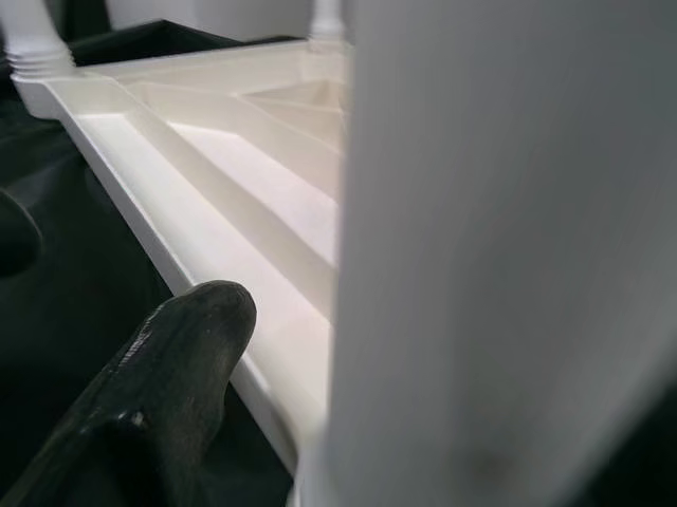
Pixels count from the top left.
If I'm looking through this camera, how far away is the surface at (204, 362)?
about 7.2 centimeters
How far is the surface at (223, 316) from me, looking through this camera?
about 8.4 centimeters
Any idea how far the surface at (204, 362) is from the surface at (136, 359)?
about 1.2 centimeters
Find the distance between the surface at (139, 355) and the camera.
about 6.5 centimeters
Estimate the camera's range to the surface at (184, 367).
about 6.6 centimeters
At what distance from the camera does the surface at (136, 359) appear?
about 6.4 centimeters
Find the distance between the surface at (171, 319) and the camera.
about 7.3 centimeters
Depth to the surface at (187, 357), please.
about 6.8 centimeters
